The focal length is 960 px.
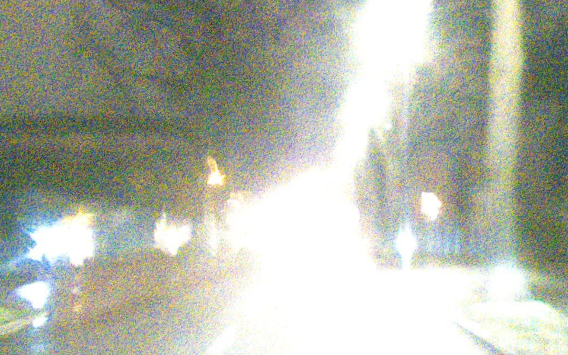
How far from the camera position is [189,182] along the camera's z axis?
1737 inches

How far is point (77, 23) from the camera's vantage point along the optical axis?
42.9m

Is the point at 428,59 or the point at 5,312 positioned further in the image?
the point at 428,59

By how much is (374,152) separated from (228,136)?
10754 mm

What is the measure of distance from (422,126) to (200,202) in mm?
11390

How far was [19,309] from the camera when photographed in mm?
16263

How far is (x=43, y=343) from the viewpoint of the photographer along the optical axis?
12.7 meters

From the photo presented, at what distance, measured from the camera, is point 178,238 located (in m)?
56.5

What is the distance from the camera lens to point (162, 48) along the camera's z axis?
4594cm

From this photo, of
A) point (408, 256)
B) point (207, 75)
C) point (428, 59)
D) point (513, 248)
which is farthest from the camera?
point (428, 59)

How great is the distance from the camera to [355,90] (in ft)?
132

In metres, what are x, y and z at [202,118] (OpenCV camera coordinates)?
(-3.70, -2.54, 44.37)

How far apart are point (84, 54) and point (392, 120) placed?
14.5m

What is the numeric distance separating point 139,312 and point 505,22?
25.8ft

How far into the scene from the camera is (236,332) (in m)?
13.6

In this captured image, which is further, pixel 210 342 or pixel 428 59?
pixel 428 59

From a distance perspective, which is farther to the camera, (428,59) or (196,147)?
(196,147)

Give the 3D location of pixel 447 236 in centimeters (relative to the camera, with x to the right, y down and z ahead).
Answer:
(886, 304, 5117)

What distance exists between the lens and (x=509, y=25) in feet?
48.8

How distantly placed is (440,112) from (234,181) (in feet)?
65.6

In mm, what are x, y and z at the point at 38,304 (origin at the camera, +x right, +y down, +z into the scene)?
(-4731, 2347, 18749)

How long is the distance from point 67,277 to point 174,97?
11150 millimetres

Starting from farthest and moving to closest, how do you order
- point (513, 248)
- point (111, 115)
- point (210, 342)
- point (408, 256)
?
point (111, 115) → point (408, 256) → point (513, 248) → point (210, 342)
